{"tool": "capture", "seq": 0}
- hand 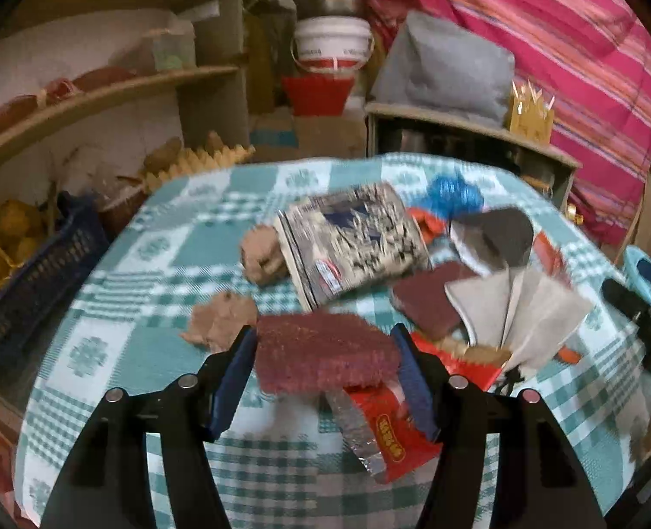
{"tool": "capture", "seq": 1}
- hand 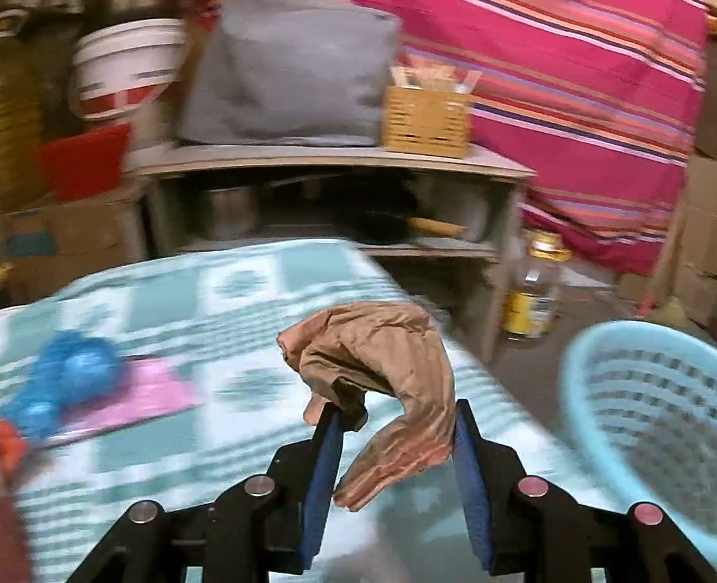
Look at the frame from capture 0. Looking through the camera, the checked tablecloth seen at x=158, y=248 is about 263 mm away.
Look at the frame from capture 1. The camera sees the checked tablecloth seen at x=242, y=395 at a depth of 250 mm.
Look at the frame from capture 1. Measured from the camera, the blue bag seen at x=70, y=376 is 197 mm away.
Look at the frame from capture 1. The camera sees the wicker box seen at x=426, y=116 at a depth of 681 mm.
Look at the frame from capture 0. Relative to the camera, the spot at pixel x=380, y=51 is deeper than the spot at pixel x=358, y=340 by 659 mm.
